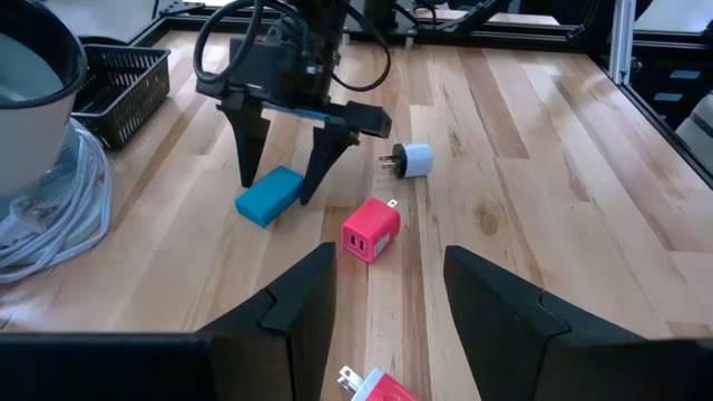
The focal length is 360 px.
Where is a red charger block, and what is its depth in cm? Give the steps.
Position in the image: (370, 228)
Edge pixels: (356, 210), (389, 243)
Apparent size = sqrt((389 - 356)**2 + (243 - 210)**2) = 47 px
True size ~ 4.0 cm
Distance from the camera = focal length * true size / apparent size = 360 * 4.0 / 47 = 30.6 cm
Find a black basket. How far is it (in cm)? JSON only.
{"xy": [123, 101], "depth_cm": 38.4}
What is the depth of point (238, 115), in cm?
32.5
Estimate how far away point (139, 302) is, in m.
0.277
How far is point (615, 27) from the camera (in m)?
0.569
